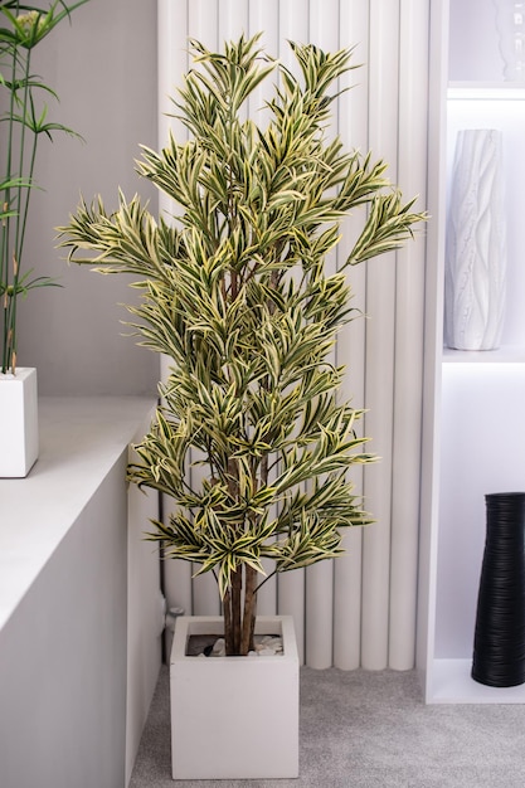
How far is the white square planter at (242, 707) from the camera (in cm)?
221.9
